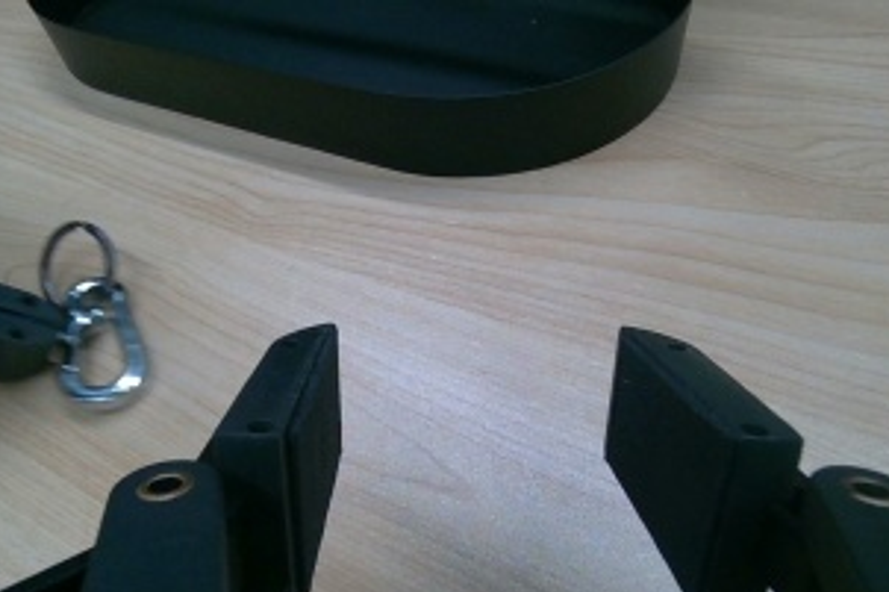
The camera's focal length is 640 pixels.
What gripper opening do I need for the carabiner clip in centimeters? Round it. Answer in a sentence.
To fit around the carabiner clip, the fingers should spread 2 cm.

